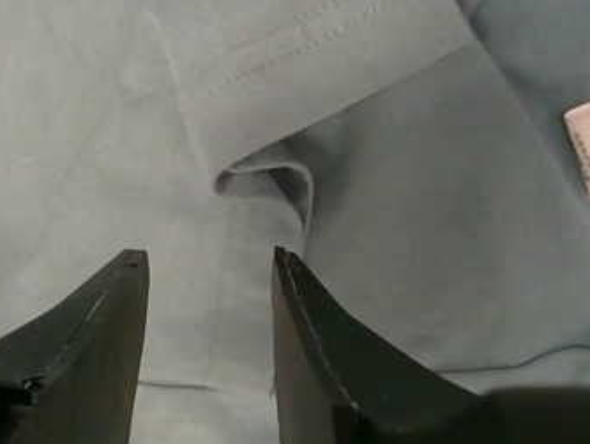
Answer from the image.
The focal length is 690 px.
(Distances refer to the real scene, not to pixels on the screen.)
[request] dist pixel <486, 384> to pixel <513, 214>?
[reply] Approximately 5.6 centimeters.
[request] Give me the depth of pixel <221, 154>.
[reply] Around 17.8 centimeters.
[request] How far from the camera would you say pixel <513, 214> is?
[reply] 19.0 centimeters, roughly.
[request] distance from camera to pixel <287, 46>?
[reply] Roughly 17.5 centimeters from the viewpoint.
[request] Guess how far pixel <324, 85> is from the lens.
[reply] The depth is 17.9 centimeters.
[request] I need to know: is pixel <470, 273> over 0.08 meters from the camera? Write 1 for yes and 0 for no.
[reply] 1
